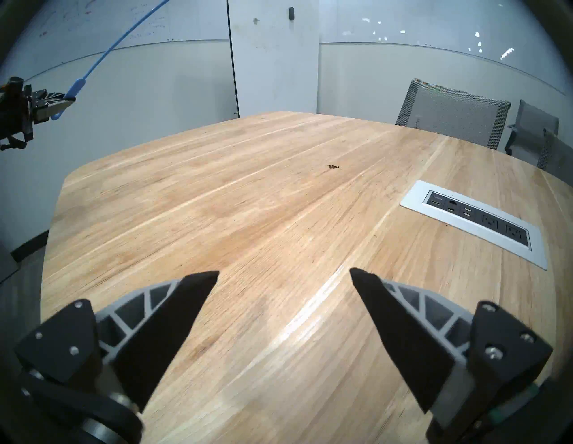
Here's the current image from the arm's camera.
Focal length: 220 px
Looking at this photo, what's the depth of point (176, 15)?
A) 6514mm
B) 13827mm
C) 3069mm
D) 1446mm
D
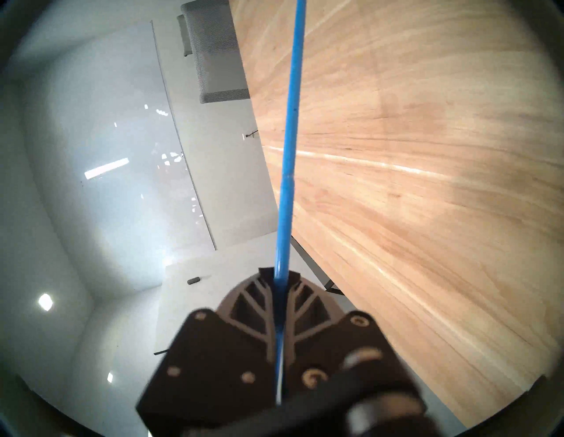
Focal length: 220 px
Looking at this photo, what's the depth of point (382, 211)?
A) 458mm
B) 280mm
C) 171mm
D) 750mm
B
